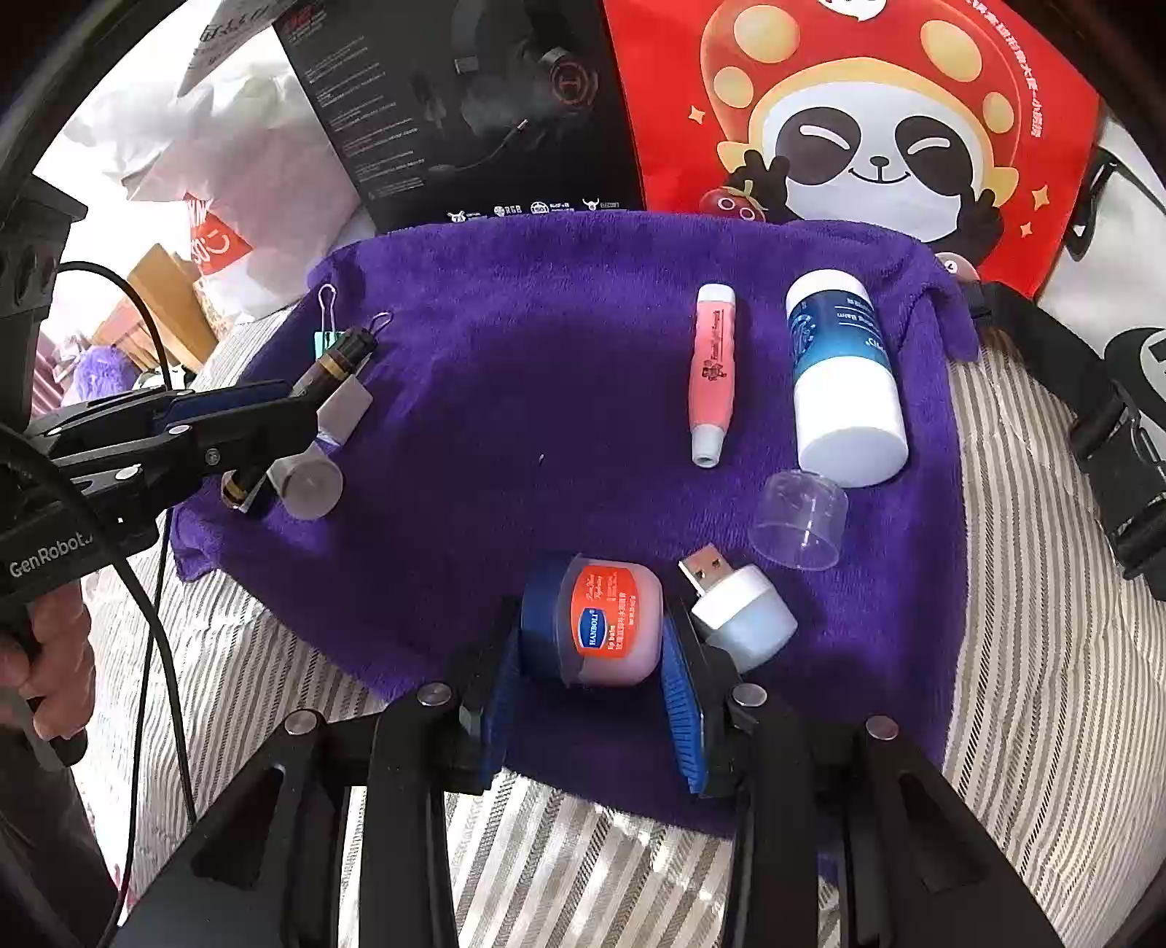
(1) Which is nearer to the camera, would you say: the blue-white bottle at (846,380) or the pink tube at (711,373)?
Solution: blue-white bottle
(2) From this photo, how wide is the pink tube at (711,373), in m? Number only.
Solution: 0.016
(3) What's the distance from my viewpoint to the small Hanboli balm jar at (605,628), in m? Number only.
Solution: 0.104
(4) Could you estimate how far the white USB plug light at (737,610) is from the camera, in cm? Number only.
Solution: 10.3
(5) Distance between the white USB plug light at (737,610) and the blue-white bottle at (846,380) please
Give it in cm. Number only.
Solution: 7.2
